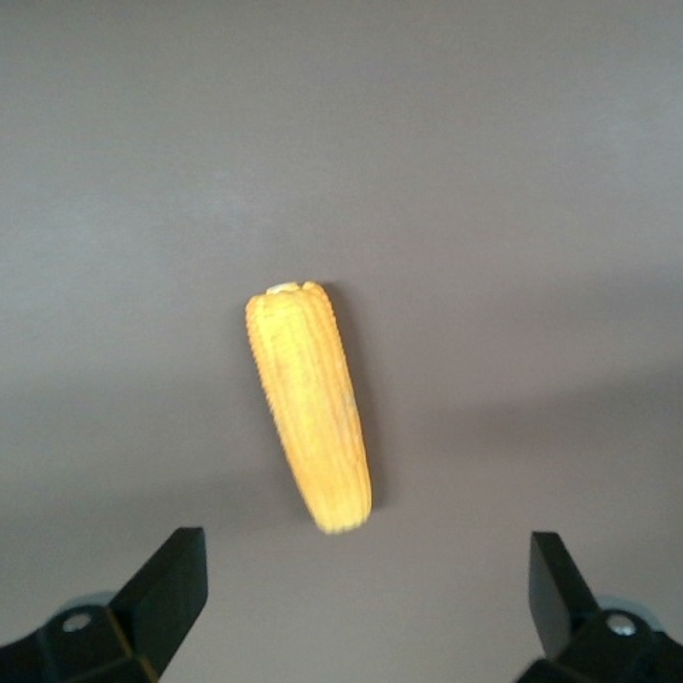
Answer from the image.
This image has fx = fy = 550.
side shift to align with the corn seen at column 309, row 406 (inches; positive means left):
+1.8
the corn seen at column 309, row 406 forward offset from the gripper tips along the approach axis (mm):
158
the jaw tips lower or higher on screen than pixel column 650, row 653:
higher
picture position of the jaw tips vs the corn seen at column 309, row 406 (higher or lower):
lower
